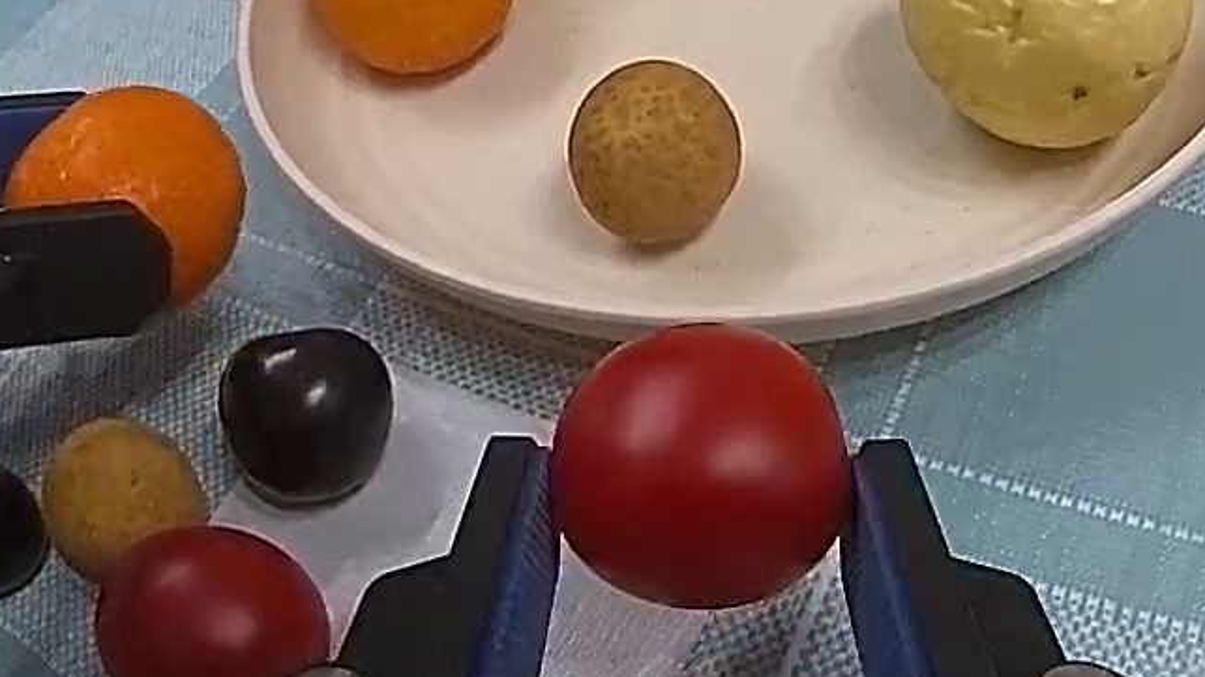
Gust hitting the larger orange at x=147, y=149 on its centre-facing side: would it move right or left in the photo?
left
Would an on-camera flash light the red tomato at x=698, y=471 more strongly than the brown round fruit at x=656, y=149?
yes
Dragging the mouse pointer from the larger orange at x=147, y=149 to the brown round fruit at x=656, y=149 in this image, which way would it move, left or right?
right
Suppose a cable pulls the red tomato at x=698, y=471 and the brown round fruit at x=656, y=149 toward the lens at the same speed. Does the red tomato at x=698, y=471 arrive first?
yes
